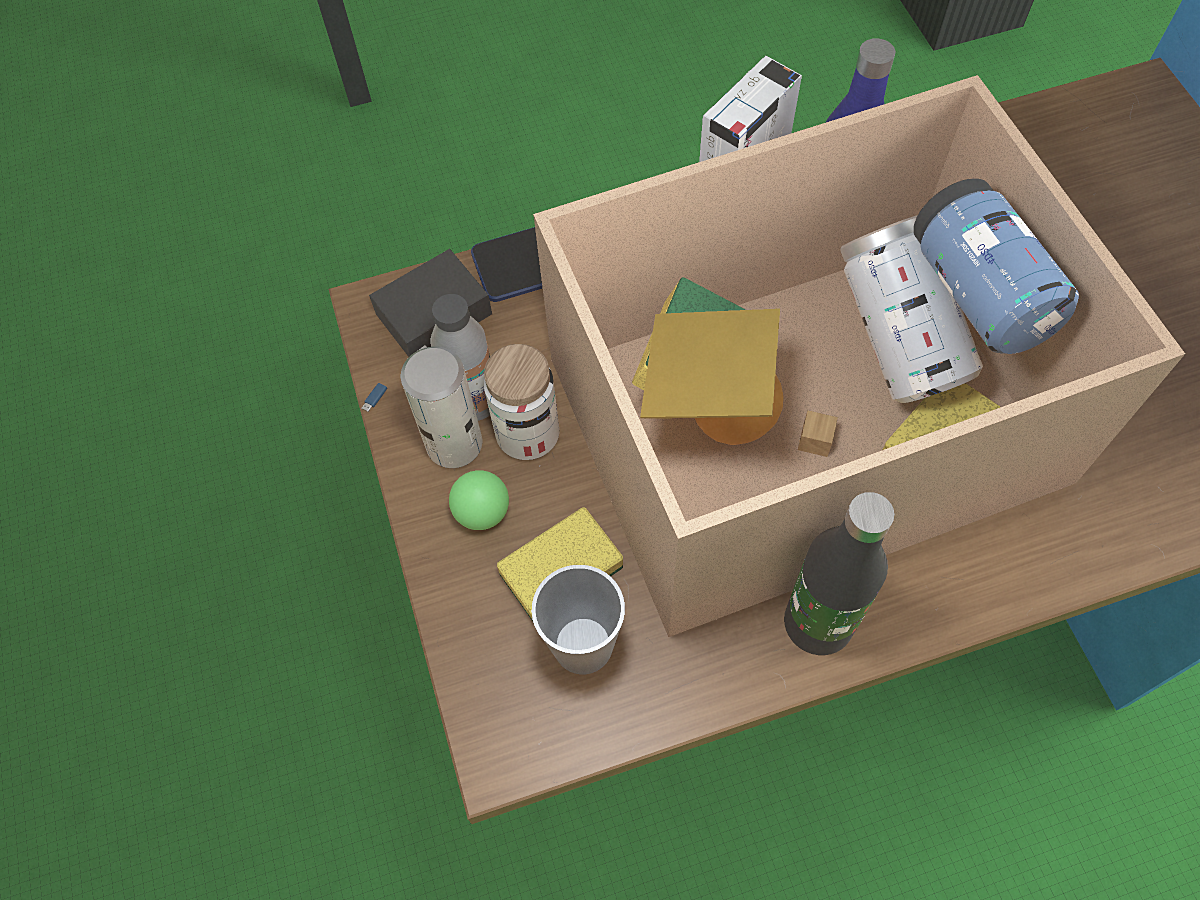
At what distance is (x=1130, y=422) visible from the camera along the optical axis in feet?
3.33

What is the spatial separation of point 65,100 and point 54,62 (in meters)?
0.13

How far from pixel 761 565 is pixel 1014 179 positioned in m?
0.39

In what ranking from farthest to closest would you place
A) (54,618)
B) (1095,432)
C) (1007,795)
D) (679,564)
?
(54,618), (1007,795), (1095,432), (679,564)

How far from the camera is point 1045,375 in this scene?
37.78 inches

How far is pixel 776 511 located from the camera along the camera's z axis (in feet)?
2.50

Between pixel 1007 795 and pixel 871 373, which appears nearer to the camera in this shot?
pixel 871 373

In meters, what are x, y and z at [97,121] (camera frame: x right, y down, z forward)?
(-1.104, -0.722, 2.389)

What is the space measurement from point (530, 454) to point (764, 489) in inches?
8.51

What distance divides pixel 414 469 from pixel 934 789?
1.10 meters

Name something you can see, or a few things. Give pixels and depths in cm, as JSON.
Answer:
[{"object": "cube", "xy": [817, 433], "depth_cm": 98.4}, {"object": "jar", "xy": [521, 401], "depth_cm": 91.6}]

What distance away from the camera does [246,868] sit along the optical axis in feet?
5.48

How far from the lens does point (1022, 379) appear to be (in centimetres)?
99.8

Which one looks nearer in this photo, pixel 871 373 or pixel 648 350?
pixel 648 350

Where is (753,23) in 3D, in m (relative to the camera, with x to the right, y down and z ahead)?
(0.349, -0.971, 2.474)

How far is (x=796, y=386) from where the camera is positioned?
1039mm

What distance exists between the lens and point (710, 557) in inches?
31.28

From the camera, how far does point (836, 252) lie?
1.07 meters
